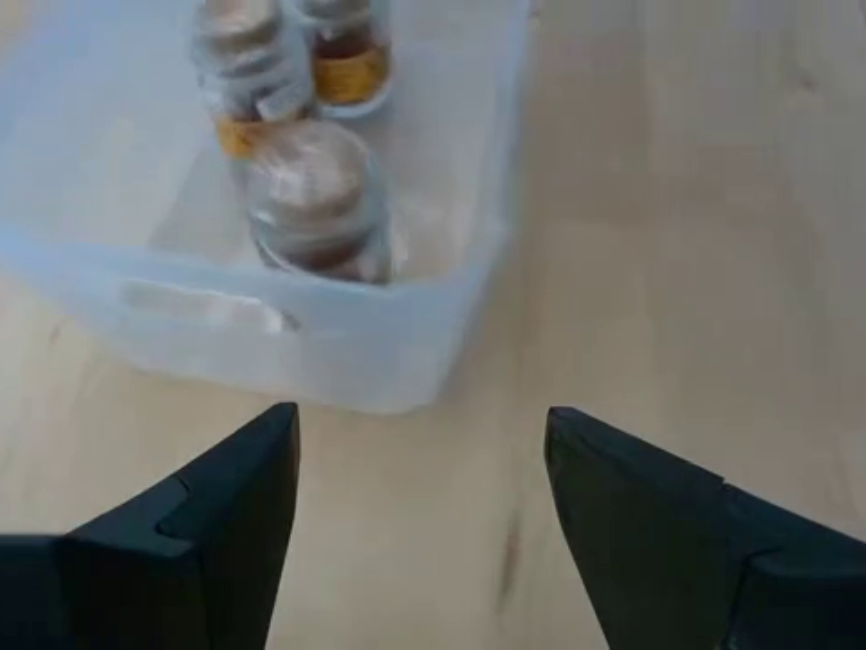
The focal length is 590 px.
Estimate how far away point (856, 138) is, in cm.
22.5
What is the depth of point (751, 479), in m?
0.166
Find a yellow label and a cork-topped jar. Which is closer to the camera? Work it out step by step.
Yellow label: pixel (352, 78), depth ≈ 23.1 cm
Cork-topped jar: pixel (251, 60), depth ≈ 19.2 cm
Comparison: 19.2 < 23.1
Answer: cork-topped jar
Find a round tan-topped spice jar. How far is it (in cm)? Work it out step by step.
Position in the image: (320, 217)
Opposite edges: (248, 202), (385, 202)
Apparent span = 385 − 248 = 137 px
Real span ≈ 3.7 cm
Distance = focal length × real span ÷ apparent span = 590 × 3.7 ÷ 137 = 15.9 cm
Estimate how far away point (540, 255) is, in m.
0.209
